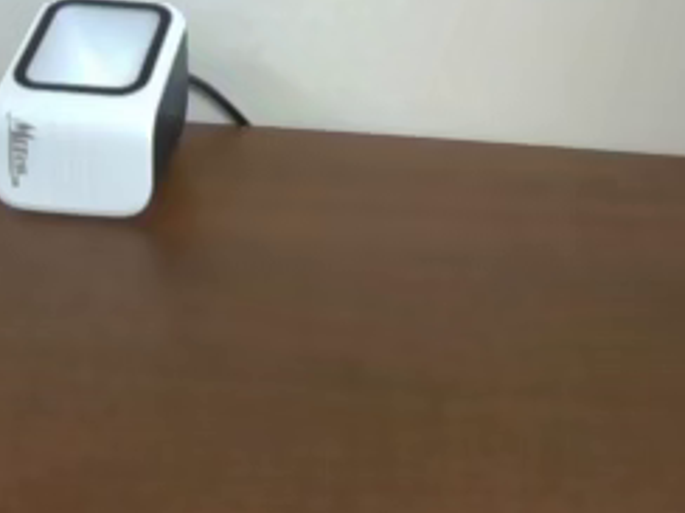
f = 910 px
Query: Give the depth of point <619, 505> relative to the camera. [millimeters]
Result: 335
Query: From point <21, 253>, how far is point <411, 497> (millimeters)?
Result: 253
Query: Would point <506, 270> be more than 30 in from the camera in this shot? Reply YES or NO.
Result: NO
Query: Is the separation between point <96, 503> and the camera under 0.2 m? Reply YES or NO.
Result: NO
